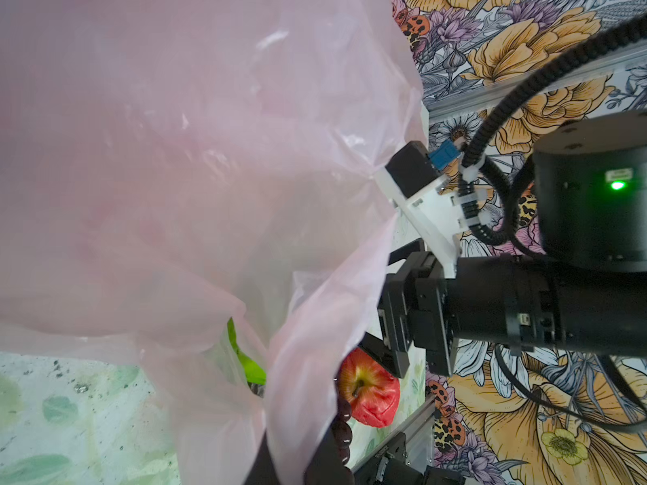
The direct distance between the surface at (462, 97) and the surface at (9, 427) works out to 950 mm.
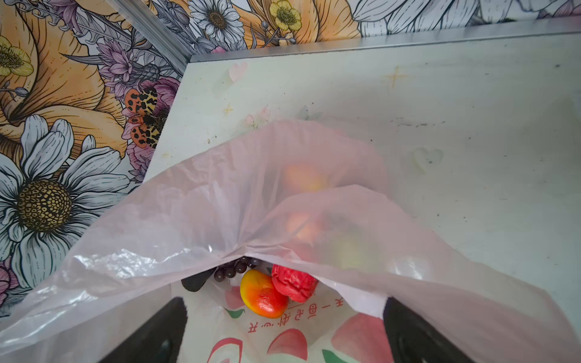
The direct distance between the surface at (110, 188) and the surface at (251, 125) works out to 404 mm.
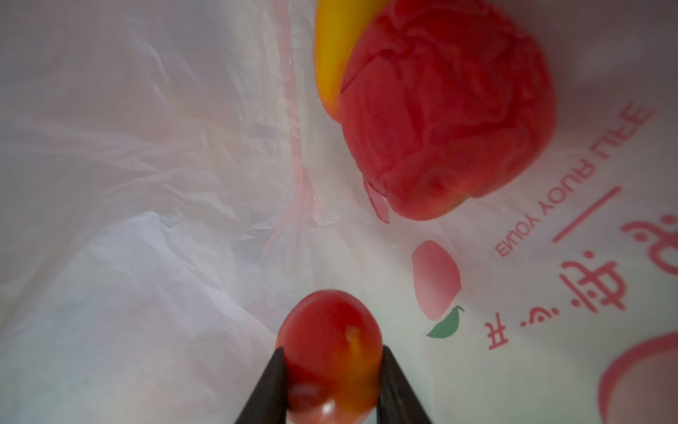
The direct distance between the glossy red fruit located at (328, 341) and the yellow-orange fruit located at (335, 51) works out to 110 mm.
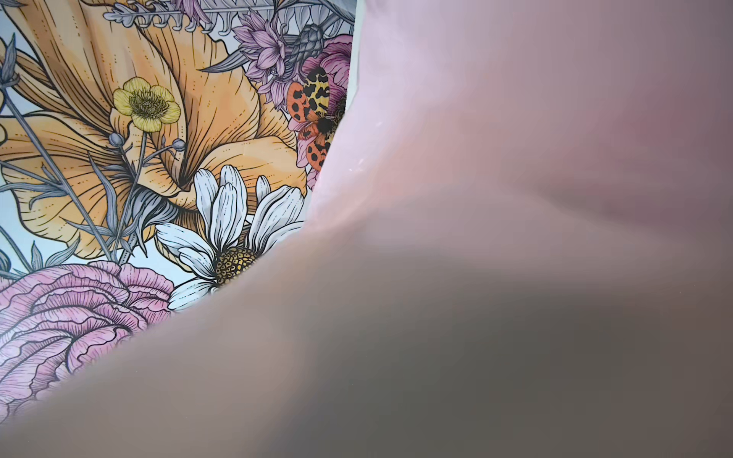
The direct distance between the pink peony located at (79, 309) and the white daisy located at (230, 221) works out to 212 mm.
